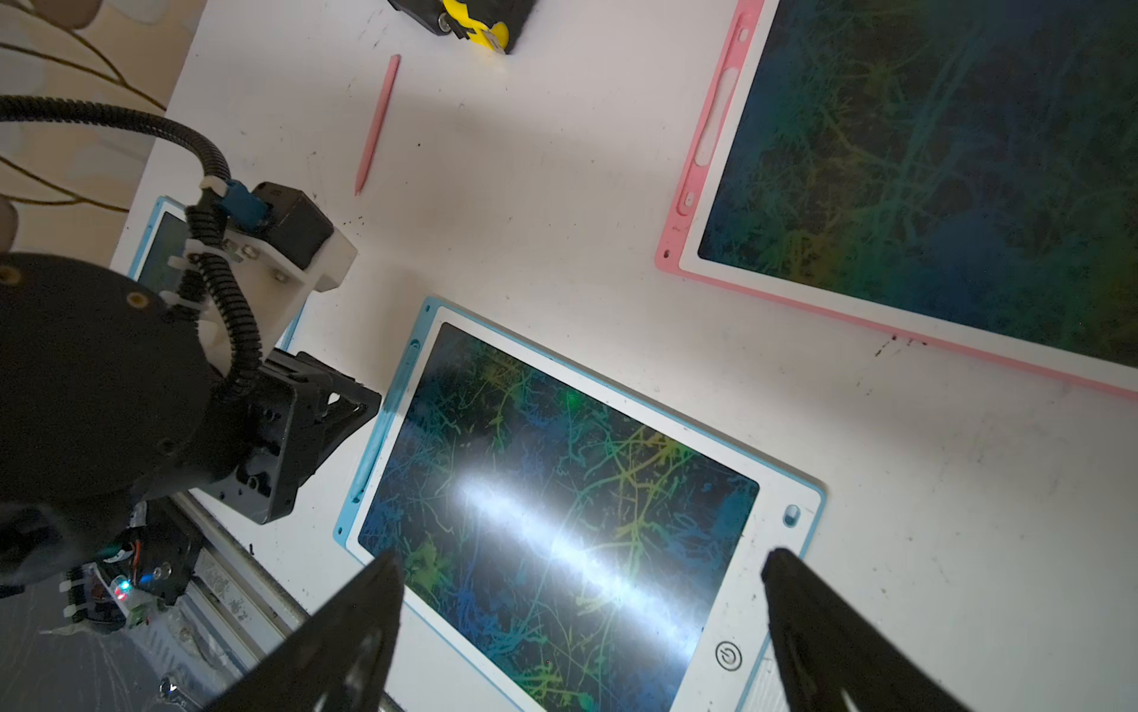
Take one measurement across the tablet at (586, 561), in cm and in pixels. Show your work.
Physical size ≈ 28.0 cm
Edges: (366, 452), (762, 649)
Size in the image = √((762 - 366)² + (649 - 452)²) = 442 px
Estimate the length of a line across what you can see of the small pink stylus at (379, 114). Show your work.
Physical size ≈ 12.0 cm
Edges: (356, 195), (397, 54)
Size in the image = √((397 - 356)² + (195 - 54)²) = 147 px
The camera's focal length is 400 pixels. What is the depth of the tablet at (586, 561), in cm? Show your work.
Distance from the camera = focal length × physical size / size in the image = 400 × 28.0 / 442 = 25.3 cm
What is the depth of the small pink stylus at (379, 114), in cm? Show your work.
Distance from the camera = focal length × physical size / size in the image = 400 × 12.0 / 147 = 32.7 cm
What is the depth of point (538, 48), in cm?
29.7
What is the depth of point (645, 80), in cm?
26.5
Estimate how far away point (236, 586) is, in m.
0.343
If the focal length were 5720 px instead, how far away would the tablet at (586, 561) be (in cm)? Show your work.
Distance from the camera = focal length × physical size / size in the image = 5720 × 28.0 / 442 = 362.4 cm
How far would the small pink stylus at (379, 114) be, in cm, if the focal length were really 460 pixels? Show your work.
Distance from the camera = focal length × physical size / size in the image = 460 × 12.0 / 147 = 37.6 cm
